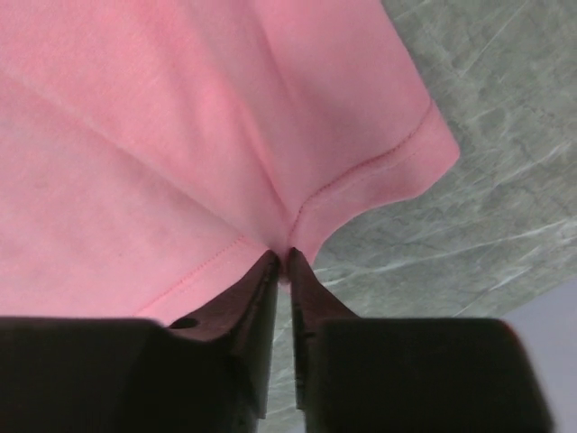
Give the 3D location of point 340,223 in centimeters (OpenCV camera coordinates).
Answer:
(2.1, 0.4, 16.4)

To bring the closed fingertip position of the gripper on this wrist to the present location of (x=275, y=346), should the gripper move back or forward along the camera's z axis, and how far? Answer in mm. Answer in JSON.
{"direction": "forward", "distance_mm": 94}

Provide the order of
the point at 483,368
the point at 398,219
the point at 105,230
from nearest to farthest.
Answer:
1. the point at 483,368
2. the point at 105,230
3. the point at 398,219

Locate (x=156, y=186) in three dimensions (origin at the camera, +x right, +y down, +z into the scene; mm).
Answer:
(-52, -11, 132)

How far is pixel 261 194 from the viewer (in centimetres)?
14.3

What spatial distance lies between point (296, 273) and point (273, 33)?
7.4cm

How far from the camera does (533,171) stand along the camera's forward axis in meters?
0.176

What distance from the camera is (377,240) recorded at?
18.7 centimetres

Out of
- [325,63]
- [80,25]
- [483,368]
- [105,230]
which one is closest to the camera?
[483,368]

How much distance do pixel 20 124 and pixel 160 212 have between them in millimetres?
53

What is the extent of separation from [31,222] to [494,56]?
181 mm

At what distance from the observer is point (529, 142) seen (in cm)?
16.2

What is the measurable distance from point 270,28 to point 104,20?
4.5 centimetres

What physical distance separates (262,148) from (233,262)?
2.57 inches

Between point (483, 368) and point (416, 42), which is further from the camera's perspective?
point (416, 42)

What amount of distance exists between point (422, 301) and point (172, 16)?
224 mm

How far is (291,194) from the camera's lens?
14.9cm

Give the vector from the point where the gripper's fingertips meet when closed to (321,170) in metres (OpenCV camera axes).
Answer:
(0.016, -0.037, -0.005)

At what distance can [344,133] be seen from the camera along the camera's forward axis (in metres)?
0.134

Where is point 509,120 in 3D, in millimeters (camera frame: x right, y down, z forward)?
(91, -40, 150)

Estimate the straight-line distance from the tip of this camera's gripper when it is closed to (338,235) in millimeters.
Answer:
39

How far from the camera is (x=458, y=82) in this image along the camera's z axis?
13.1cm

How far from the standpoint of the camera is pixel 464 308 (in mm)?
269

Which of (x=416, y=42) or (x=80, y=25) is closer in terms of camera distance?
(x=80, y=25)

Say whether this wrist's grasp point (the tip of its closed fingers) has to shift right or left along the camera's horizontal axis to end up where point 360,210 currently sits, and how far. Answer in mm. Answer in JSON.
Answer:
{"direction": "right", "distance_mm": 34}

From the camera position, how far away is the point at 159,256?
15.9 cm

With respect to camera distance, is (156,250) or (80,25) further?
(156,250)
